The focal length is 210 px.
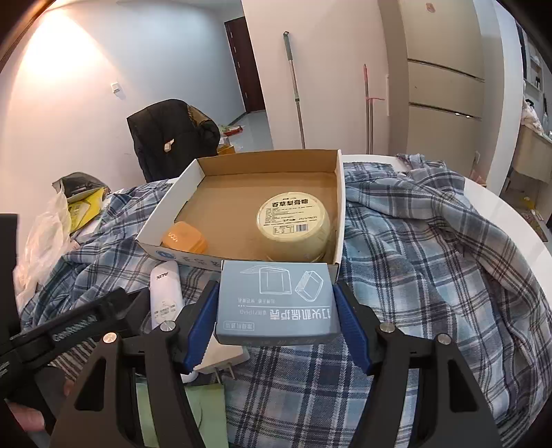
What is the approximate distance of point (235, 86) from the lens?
3377 millimetres

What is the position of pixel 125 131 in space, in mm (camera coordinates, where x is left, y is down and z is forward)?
(1388, -917, 1447)

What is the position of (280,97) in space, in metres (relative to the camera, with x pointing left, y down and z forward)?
(-0.041, -0.980, 1.345)

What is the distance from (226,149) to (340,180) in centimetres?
213.3

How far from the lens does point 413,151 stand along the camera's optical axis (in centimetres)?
96.1

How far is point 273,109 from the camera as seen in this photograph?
143.2 cm

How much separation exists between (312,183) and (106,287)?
34.1 centimetres

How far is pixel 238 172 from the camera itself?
1.106 ft

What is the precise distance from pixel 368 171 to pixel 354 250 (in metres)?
0.149

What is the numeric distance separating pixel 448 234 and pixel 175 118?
4.926ft

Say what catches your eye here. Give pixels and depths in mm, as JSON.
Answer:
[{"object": "small orange case", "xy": [185, 240], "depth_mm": 238}, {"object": "open cardboard tray", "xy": [166, 221], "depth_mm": 278}, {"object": "grey-blue box", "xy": [276, 303], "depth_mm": 102}, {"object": "white plug", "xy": [224, 355], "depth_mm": 137}, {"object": "plaid cloth", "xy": [431, 262], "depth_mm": 179}, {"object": "round cream tub", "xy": [293, 224], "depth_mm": 187}]

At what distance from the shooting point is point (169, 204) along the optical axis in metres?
0.283

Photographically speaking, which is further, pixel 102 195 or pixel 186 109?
pixel 186 109

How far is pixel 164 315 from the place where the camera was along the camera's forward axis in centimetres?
17.4

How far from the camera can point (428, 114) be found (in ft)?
2.555

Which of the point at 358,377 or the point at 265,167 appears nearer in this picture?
the point at 358,377

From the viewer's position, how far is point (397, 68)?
804 millimetres
